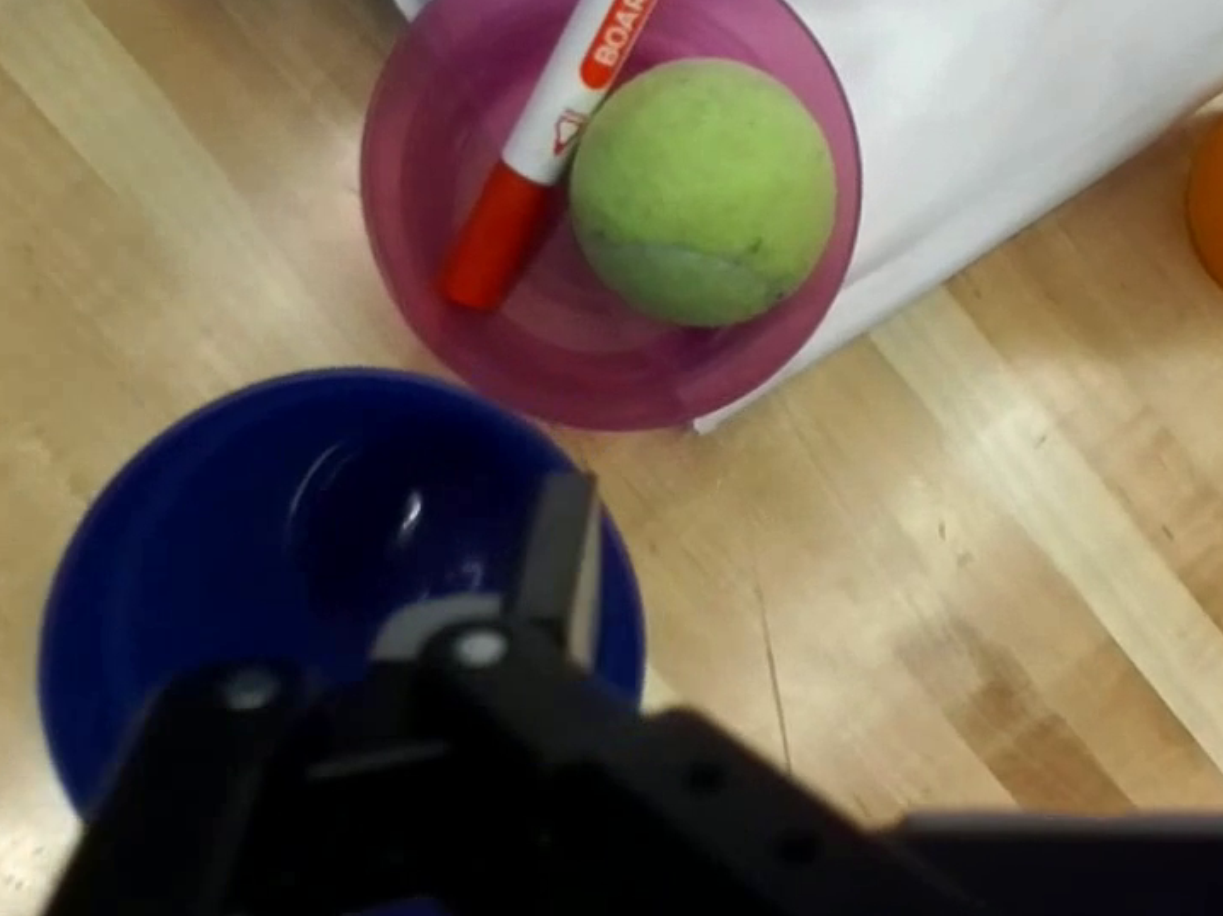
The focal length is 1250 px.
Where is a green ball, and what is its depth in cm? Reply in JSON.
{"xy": [706, 171], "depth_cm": 28.1}
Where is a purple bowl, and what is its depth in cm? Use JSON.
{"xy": [569, 358], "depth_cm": 31.3}
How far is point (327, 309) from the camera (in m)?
0.34
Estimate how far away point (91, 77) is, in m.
0.33
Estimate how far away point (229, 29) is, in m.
0.34
